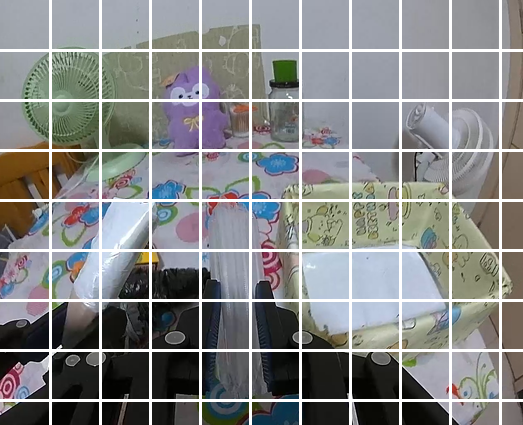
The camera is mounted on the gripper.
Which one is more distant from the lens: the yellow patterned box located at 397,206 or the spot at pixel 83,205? the spot at pixel 83,205
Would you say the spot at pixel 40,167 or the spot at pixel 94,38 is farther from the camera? It's the spot at pixel 40,167.
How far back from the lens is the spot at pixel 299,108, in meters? It's roughly 0.535 metres from the lens.
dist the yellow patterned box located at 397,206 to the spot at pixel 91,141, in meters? Estimated: 0.779 metres.
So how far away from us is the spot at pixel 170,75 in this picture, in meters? That's 0.566 metres.
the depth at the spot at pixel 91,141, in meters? Roughly 0.625 metres.
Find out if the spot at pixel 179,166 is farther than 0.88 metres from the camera Nope
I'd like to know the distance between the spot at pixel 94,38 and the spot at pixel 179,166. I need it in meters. Looks like 0.449 metres.
